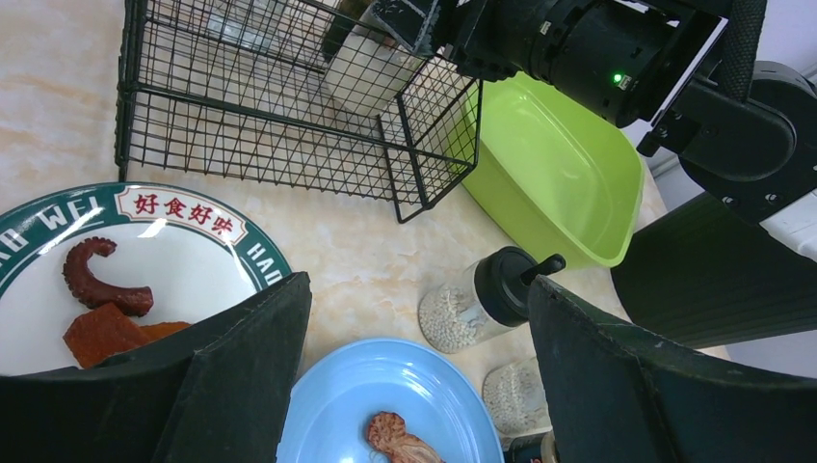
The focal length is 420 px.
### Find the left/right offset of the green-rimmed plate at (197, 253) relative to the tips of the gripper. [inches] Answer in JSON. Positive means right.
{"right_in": -6.4}

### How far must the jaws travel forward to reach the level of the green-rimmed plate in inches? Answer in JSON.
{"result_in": 4.1}

